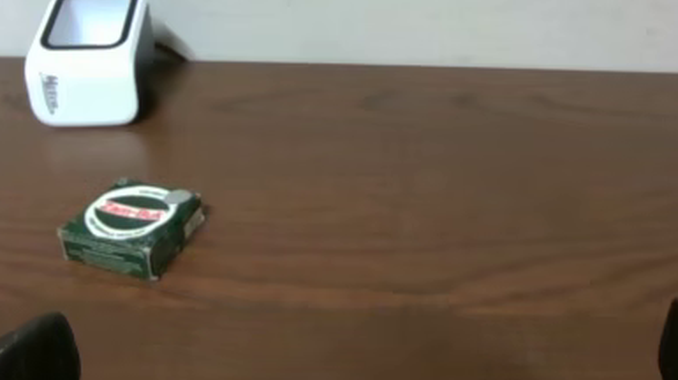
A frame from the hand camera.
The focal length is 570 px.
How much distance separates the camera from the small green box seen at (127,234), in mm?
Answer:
328 mm from the camera.
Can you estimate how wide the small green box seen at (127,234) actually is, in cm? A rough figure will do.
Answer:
About 6 cm.
